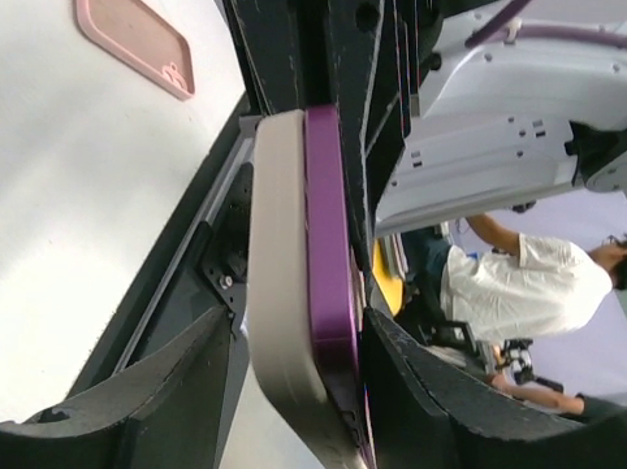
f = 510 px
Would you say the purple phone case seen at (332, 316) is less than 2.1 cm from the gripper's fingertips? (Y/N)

N

